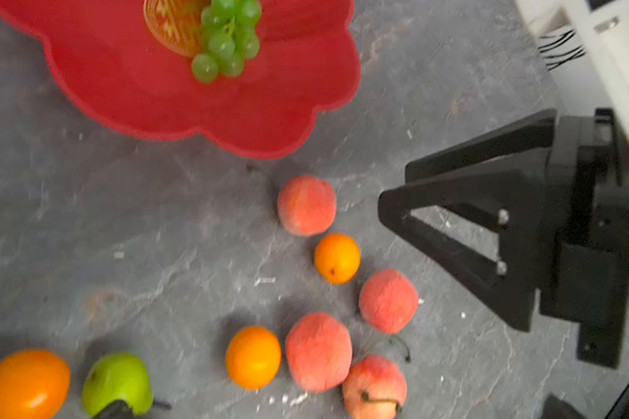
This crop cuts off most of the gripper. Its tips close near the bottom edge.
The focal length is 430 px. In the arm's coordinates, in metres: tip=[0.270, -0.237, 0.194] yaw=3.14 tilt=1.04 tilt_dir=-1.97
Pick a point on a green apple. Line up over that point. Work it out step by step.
Green apple: pixel (117, 379)
Where the gripper would land: (150, 402)
Gap right in the picture: about -0.022 m
Gap up in the picture: about 0.010 m
Picture right, in the arm's axes = (cos(yaw), sin(yaw)) = (cos(3.14), sin(3.14)) = (-1.000, 0.002)
Picture up, in the arm's axes = (-sin(yaw), cos(yaw)) = (-0.002, -1.000)
Move = gap right * picture right + gap up * picture up = -0.022 * (-1.000, 0.002) + 0.010 * (-0.002, -1.000) = (0.022, -0.010) m
Goal = tip + move = (0.270, -0.237) + (0.022, -0.010) = (0.292, -0.247) m
Distance to move = sqrt(0.022^2 + (-0.010)^2) = 0.024 m
Lined up to begin with (within 0.02 m)? 0.024 >= 0.02, so no
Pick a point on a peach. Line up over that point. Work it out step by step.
Peach: pixel (375, 387)
Where the gripper would land: (150, 402)
Gap right in the picture: about 0.128 m
Gap up in the picture: about 0.007 m
Picture right, in the arm's axes = (cos(yaw), sin(yaw)) = (cos(3.14), sin(3.14)) = (-1.000, 0.002)
Picture up, in the arm's axes = (-sin(yaw), cos(yaw)) = (-0.002, -1.000)
Move = gap right * picture right + gap up * picture up = 0.128 * (-1.000, 0.002) + 0.007 * (-0.002, -1.000) = (-0.128, -0.007) m
Goal = tip + move = (0.270, -0.237) + (-0.128, -0.007) = (0.142, -0.244) m
Distance to move = sqrt((-0.128)^2 + (-0.007)^2) = 0.128 m
Lined up to begin with (within 0.02 m)? 0.128 >= 0.02, so no
